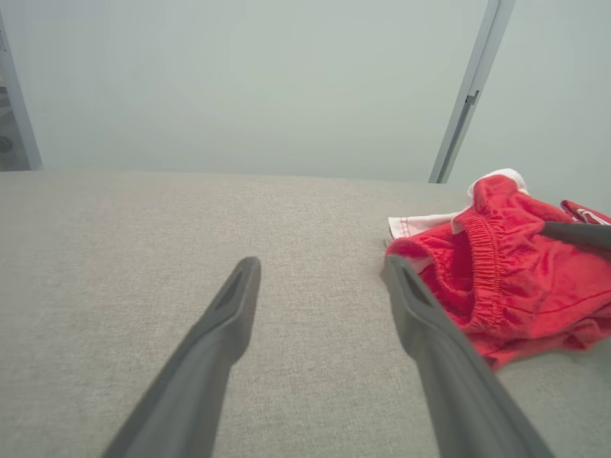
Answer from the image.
1. The spot at [392, 36] — depth?
(A) 25.7 in (B) 41.5 in
(A) 25.7 in
2. How long would a straight line from the garment at pixel [519, 274] to the spot at [237, 107] be?
(A) 16.1 in (B) 24.9 in (C) 10.5 in
(B) 24.9 in
3. Looking from the camera, how much further away is the spot at [237, 107] than the garment at pixel [519, 274]?
(A) 36.5 in (B) 9.6 in (C) 18.7 in
(C) 18.7 in
4. Need to know if the spot at [477, 147] is further from the camera than the spot at [321, 67].
(A) Yes (B) No
(A) Yes
5. Need the closer of the spot at [272, 215] and the spot at [150, 168] to the camera.
(A) the spot at [150, 168] (B) the spot at [272, 215]
(B) the spot at [272, 215]
6. how far away is the spot at [450, 208] from the camera in this shot
(A) 6.2 in (B) 10.2 in (C) 16.9 in (D) 27.9 in
(C) 16.9 in
7. Estimate the real-world distance between the spot at [321, 67] and the spot at [477, 147].
(A) 42.2 in (B) 19.4 in
(B) 19.4 in
